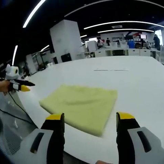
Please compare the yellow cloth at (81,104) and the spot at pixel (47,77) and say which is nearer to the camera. yellow cloth at (81,104)
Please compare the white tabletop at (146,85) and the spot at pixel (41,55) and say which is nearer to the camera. white tabletop at (146,85)
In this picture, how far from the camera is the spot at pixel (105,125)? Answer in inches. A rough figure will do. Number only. 7
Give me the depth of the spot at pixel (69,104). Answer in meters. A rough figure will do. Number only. 0.31
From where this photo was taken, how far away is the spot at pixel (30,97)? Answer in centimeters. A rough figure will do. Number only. 47
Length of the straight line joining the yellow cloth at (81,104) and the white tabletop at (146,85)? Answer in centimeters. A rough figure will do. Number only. 33
